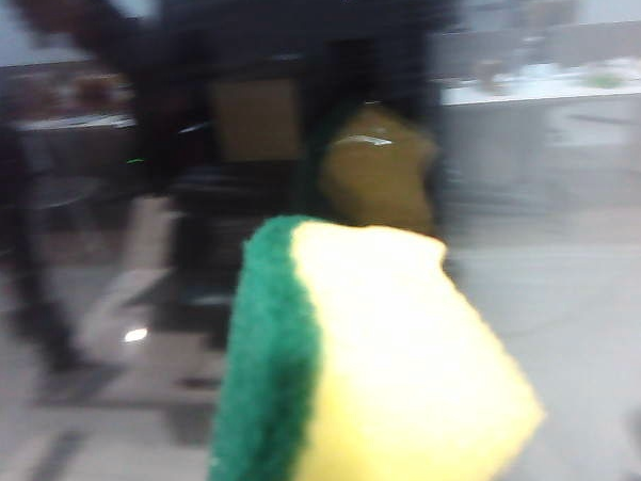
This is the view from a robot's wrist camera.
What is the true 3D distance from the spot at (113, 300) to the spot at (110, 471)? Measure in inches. 19.0 inches
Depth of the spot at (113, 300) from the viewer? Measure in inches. 46.1 inches
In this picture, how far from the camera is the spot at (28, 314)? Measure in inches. 35.1 inches
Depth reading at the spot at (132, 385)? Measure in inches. 35.9 inches
